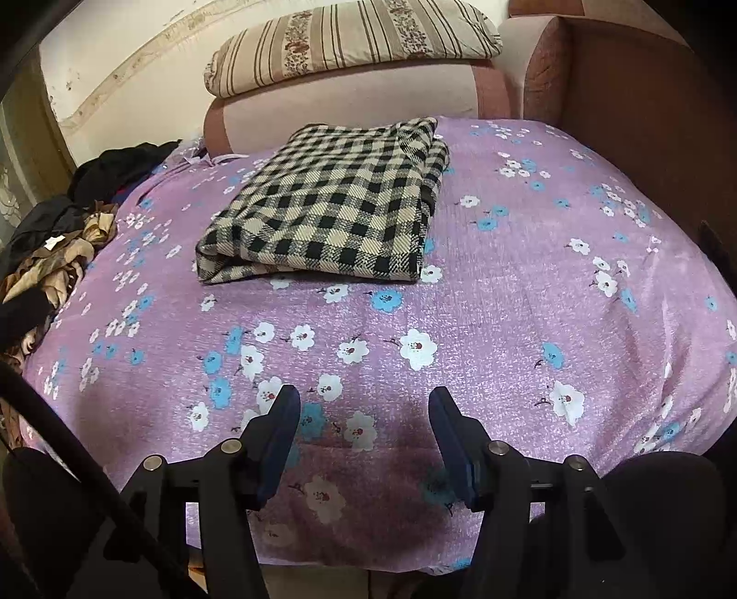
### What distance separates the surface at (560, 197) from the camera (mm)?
255 mm

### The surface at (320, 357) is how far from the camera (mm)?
175 mm

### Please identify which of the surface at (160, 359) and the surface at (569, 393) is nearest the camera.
the surface at (569, 393)

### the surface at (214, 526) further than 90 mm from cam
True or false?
false

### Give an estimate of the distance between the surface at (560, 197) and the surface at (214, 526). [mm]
390 mm

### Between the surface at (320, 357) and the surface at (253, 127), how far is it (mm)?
662 mm

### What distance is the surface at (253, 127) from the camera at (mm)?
545 mm

